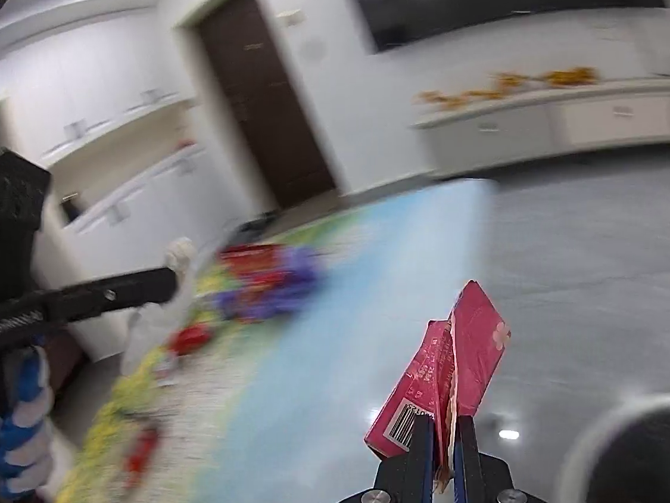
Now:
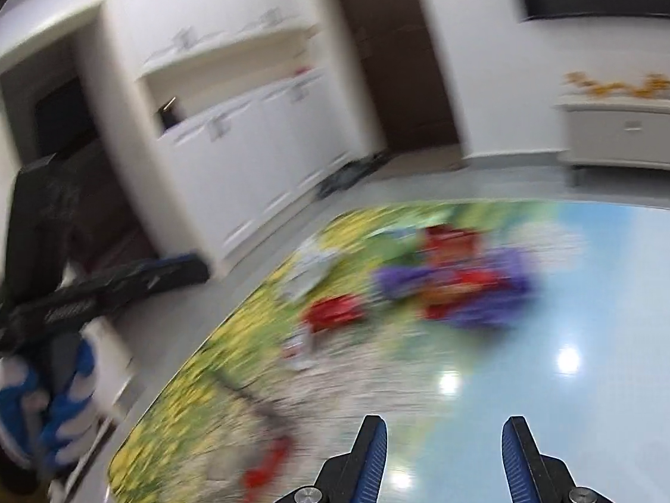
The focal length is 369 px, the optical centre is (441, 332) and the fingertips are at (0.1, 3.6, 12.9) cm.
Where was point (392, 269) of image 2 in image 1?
[226, 294]
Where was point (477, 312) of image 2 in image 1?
[269, 305]
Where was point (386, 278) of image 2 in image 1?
[224, 302]
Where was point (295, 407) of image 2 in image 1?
[163, 411]
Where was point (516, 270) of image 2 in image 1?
[300, 265]
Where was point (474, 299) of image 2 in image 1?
[269, 296]
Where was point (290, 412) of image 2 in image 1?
[160, 415]
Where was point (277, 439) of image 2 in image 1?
[147, 431]
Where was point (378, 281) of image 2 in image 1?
[215, 304]
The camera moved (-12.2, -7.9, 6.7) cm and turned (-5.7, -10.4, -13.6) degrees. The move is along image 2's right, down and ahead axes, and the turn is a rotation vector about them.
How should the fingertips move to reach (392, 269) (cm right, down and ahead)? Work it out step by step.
In image 1: (226, 294)
Lens distortion: too large to triangulate
Estimated depth: about 35.5 cm
Right of the camera: about -4.9 cm
Down from the camera: about -6.2 cm
Offset = (right, down, depth) - fingertips = (-4.9, -6.2, 35.5) - (0.1, 3.6, 12.9) = (-5.0, -9.8, 22.6) cm
Between the fingers? no
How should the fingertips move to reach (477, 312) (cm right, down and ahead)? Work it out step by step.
In image 1: (269, 305)
Lens distortion: too large to triangulate
Estimated depth: about 29.2 cm
Right of the camera = (x - centre x) * depth / focal length = (477 - 441) * 29.2 / 369 = 2.8 cm
Down from the camera = (y - centre y) * depth / focal length = (312 - 332) * 29.2 / 369 = -1.6 cm
Offset = (right, down, depth) - fingertips = (2.8, -1.6, 29.2) - (0.1, 3.6, 12.9) = (2.7, -5.2, 16.3) cm
Between the fingers? no
